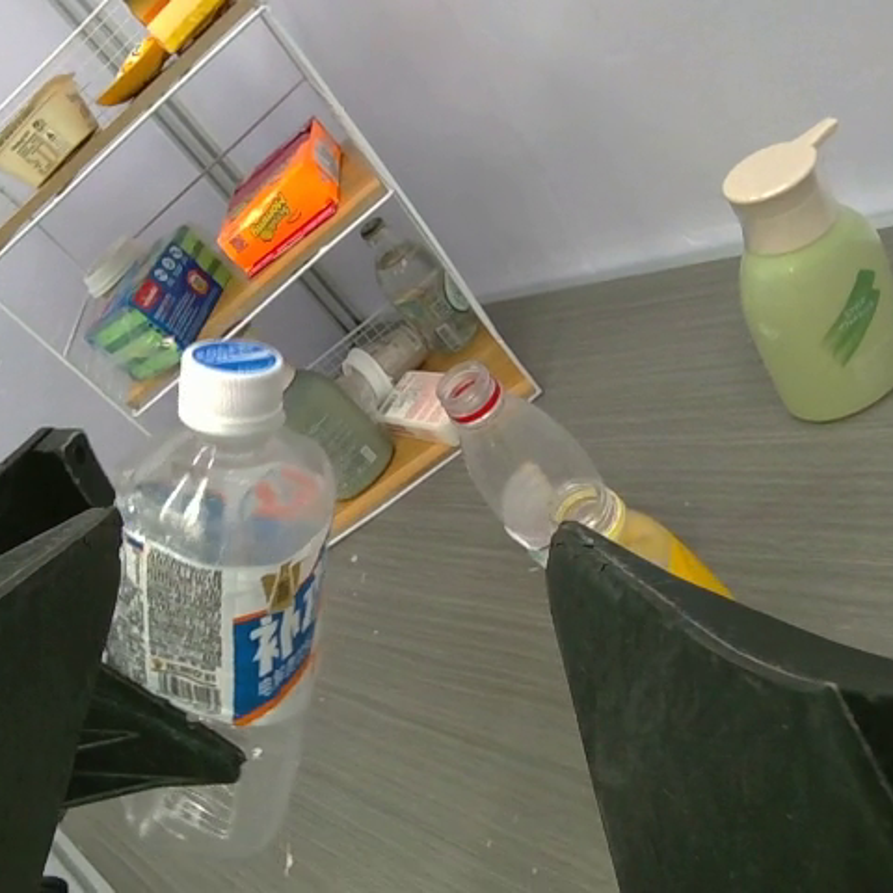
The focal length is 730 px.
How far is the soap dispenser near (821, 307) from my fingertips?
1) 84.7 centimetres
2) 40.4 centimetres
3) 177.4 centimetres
2
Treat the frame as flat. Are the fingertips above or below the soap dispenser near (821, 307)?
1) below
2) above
1
